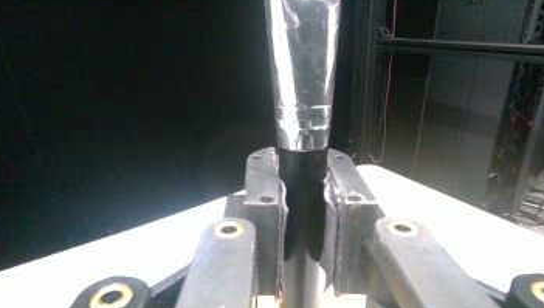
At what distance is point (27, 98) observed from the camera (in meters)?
0.779

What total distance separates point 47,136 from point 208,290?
0.946m

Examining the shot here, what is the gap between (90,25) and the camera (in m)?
0.790

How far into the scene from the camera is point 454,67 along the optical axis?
1.212m

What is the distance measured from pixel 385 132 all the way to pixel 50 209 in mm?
1149

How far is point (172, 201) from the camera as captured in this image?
103.3cm

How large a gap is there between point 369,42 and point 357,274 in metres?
1.138

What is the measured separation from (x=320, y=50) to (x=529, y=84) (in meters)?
1.350

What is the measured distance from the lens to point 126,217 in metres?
0.980

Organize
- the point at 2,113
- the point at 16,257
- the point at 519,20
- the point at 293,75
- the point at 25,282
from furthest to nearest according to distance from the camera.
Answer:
the point at 519,20 > the point at 16,257 > the point at 2,113 > the point at 25,282 > the point at 293,75

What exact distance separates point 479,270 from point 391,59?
1.062 meters

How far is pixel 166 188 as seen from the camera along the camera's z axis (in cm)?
100.8

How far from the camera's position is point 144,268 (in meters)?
0.282

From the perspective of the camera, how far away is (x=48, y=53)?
0.771 meters

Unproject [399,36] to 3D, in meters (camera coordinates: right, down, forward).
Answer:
(0.435, -0.403, 1.155)

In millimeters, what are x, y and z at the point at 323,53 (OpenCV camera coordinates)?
(12, -23, 78)

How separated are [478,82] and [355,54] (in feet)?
1.477

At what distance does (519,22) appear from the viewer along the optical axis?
1.068m

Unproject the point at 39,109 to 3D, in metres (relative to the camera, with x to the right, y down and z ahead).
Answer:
(-0.560, -0.108, 0.798)

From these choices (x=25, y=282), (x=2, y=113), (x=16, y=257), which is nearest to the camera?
(x=25, y=282)

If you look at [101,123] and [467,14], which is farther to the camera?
[467,14]

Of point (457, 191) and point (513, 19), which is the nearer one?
point (513, 19)

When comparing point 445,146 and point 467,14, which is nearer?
point 467,14
